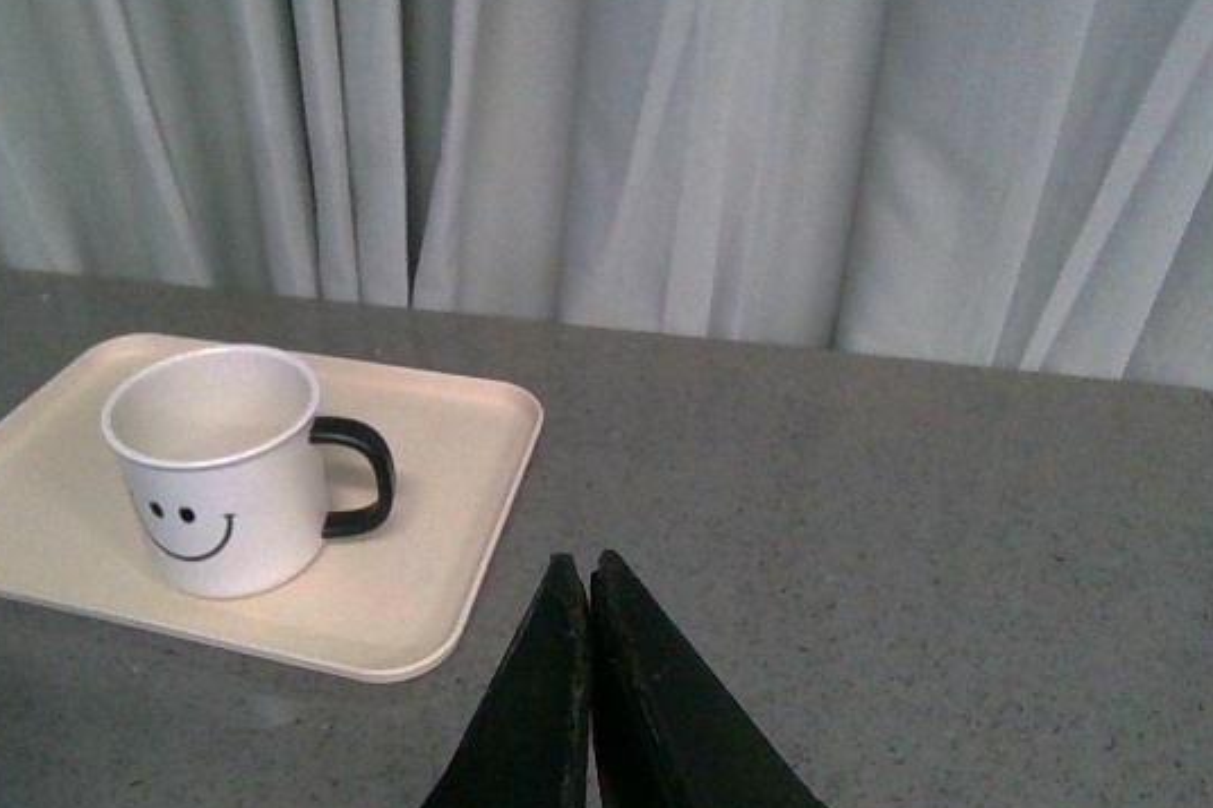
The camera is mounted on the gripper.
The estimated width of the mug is 99 millimetres.
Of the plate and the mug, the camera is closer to the mug.
